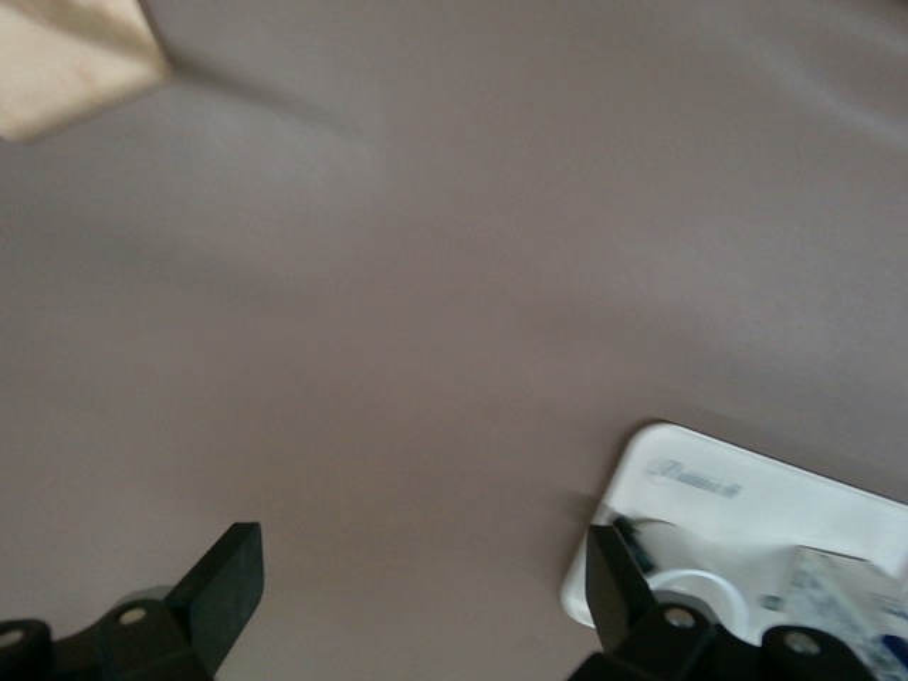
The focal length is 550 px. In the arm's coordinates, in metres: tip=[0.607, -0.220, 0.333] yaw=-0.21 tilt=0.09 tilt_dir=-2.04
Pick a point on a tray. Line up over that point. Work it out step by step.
Tray: pixel (737, 490)
Spot straight below the gripper: (455, 348)
Offset right in the picture ≈ 0.260 m
Offset up in the picture ≈ -0.140 m
Picture right, in the arm's axes = (cos(yaw), sin(yaw)) = (cos(-0.21), sin(-0.21)) = (0.978, -0.208)
Picture up, in the arm's axes = (-sin(yaw), cos(yaw)) = (0.208, 0.978)
Move = offset right * picture right + offset up * picture up = 0.260 * (0.978, -0.208) + (-0.140) * (0.208, 0.978) = (0.225, -0.191) m
Goal = tip + move = (0.607, -0.220) + (0.225, -0.191) = (0.832, -0.411) m
Distance to move = sqrt(0.225^2 + (-0.191)^2) = 0.295 m
Lined up before moving (within 0.02 m)? 0.295 >= 0.02, so no
